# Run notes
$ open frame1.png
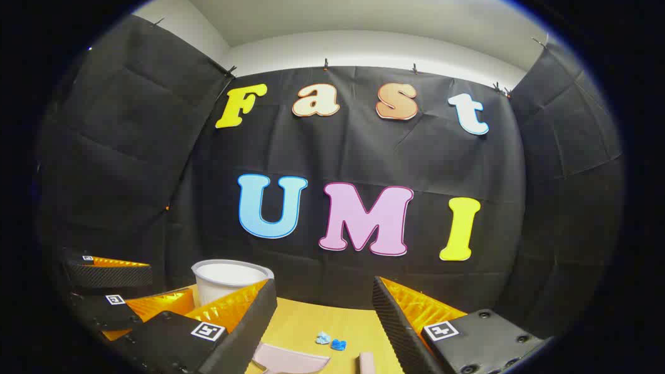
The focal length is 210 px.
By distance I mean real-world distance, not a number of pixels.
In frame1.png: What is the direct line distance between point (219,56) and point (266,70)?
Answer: 42.6cm
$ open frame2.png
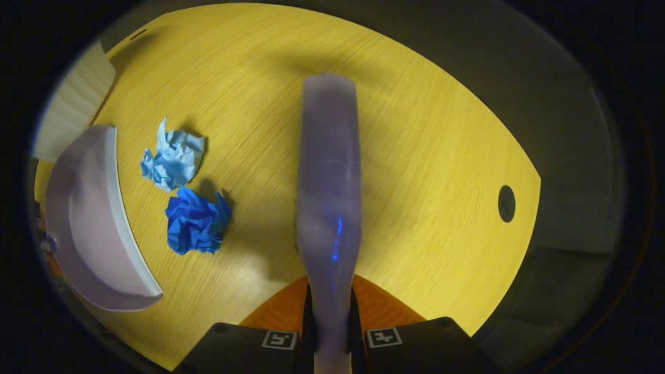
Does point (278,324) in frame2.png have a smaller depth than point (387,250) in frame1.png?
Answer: yes
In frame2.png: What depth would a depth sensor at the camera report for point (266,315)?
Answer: 7.7cm
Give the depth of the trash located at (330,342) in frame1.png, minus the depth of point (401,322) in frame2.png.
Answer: 37.0cm
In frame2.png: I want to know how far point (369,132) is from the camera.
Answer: 18.0cm
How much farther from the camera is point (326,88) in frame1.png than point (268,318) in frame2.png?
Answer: 88.7cm
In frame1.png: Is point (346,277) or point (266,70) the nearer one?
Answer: point (346,277)
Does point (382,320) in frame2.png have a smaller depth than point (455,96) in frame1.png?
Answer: yes
